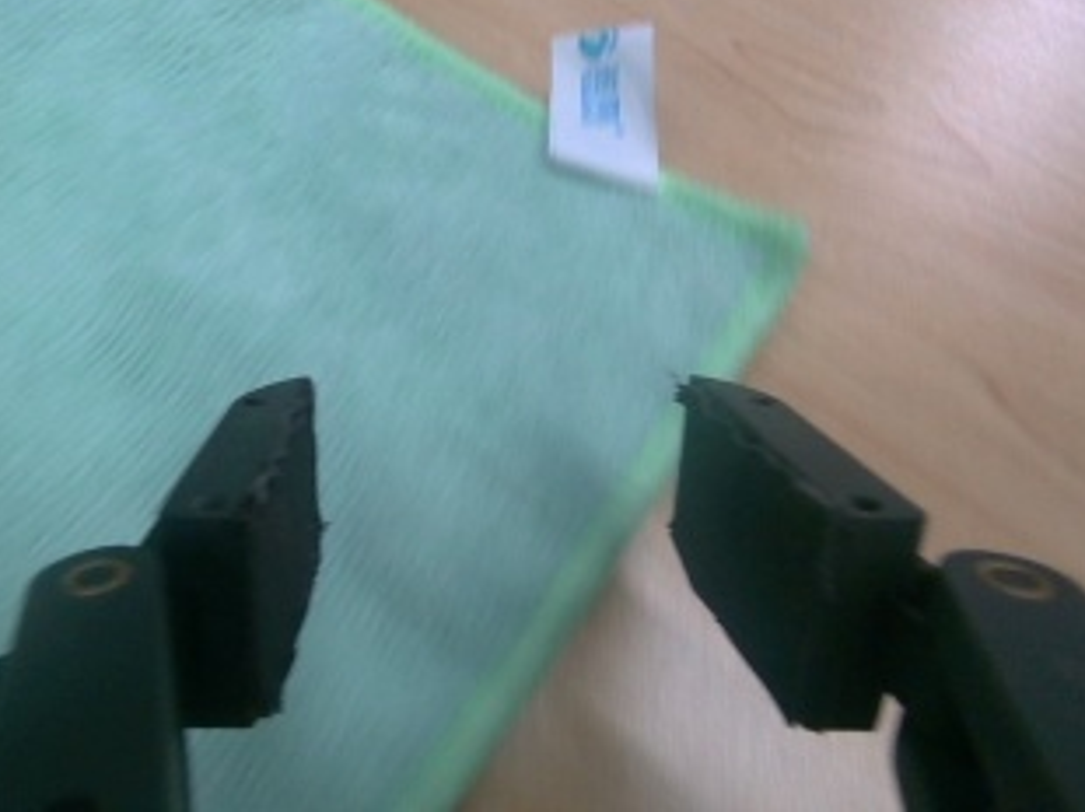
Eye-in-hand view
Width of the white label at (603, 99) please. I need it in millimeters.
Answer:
Approx. 22 mm.
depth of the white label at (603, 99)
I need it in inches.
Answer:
Approx. 6.5 in.
